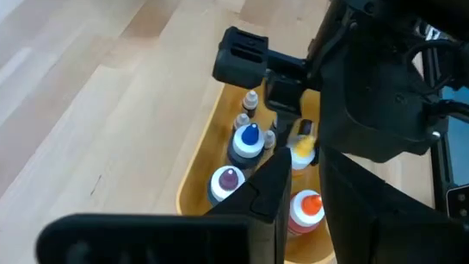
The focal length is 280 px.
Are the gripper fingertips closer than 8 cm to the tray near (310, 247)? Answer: nope
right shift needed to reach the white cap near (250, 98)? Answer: nope
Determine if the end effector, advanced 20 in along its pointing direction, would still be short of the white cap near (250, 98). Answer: nope
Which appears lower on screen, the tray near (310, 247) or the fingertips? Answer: the tray near (310, 247)
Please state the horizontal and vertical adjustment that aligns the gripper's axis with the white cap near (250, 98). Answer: 3.6 cm to the left, then 4.4 cm down
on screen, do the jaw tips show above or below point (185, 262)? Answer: above
